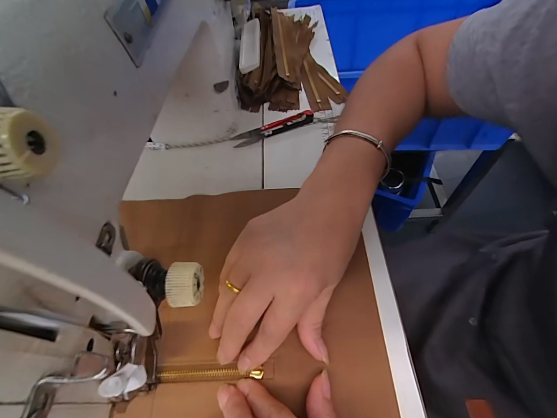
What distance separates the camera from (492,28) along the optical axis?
0.234 m

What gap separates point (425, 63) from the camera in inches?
11.13

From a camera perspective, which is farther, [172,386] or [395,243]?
[395,243]

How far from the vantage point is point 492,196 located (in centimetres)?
89.8

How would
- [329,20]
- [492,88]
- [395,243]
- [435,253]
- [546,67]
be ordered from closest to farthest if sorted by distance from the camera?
[546,67] < [492,88] < [435,253] < [329,20] < [395,243]

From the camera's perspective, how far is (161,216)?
0.985ft

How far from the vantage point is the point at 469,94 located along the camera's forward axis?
0.859 feet

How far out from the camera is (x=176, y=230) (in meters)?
0.287

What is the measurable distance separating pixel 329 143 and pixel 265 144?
4.32 inches

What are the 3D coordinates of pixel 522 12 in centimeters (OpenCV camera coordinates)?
(18.5, -14.8, 21.9)

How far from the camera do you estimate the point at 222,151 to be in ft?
1.153

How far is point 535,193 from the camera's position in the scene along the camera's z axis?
3.066 feet

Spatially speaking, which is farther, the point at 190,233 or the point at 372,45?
the point at 372,45

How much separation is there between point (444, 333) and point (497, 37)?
1.006 ft

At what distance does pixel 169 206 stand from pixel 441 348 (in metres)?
0.352

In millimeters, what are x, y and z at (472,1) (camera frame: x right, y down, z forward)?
(490, -525, 732)

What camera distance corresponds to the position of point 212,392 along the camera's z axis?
0.213 m

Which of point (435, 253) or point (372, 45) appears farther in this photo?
point (372, 45)

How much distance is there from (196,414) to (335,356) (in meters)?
0.111

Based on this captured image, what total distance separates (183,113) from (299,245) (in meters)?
0.219

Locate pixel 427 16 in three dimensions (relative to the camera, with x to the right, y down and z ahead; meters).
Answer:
(0.400, -0.518, 0.777)

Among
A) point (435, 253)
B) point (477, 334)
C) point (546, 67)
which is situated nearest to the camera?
point (546, 67)

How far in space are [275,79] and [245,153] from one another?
0.118m
